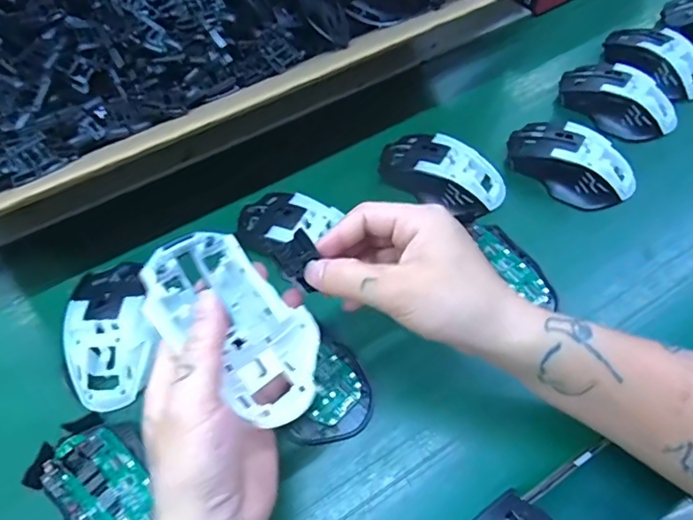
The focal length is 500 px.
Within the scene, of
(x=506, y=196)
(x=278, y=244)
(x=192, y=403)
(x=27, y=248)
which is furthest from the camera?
(x=27, y=248)

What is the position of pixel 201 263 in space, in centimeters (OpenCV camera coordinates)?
(-8.6, 0.2, 29.7)

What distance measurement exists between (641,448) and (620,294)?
0.147 metres

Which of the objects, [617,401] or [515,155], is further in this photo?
[515,155]

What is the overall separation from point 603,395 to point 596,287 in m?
0.153

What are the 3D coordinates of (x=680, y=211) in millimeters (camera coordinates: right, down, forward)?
(302, -44, 445)

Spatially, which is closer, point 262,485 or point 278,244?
point 262,485

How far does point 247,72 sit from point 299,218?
0.138m

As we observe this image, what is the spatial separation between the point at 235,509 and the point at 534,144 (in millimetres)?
384

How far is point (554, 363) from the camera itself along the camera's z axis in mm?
267

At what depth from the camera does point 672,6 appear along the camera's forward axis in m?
0.564

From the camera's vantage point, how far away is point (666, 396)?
265mm

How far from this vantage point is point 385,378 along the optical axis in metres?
0.367

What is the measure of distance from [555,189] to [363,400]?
258 mm

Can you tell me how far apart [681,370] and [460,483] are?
15.1 centimetres

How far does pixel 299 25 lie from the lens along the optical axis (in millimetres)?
464

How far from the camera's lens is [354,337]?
0.385m

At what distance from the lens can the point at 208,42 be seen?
0.421 meters

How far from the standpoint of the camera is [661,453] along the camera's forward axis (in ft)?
0.925

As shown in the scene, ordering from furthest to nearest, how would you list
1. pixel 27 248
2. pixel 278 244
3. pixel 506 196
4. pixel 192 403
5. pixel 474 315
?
1. pixel 27 248
2. pixel 506 196
3. pixel 278 244
4. pixel 474 315
5. pixel 192 403

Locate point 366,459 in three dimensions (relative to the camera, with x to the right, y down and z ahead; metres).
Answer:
(0.014, 0.137, 0.342)

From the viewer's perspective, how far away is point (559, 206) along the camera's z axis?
0.444 metres

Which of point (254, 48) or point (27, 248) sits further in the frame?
point (27, 248)
